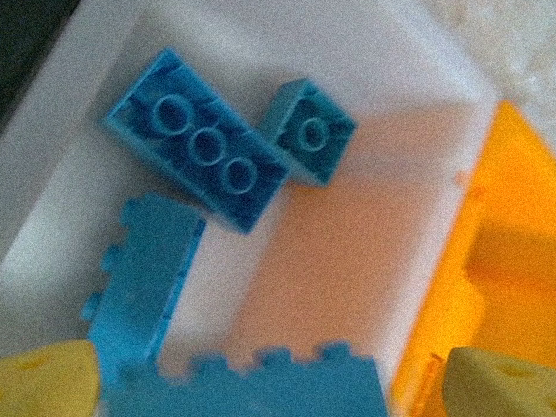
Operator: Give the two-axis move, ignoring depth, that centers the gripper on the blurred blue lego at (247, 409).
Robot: Left by 0.005 m; down by 0.010 m
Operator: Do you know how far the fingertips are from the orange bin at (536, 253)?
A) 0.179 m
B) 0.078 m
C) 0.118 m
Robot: A
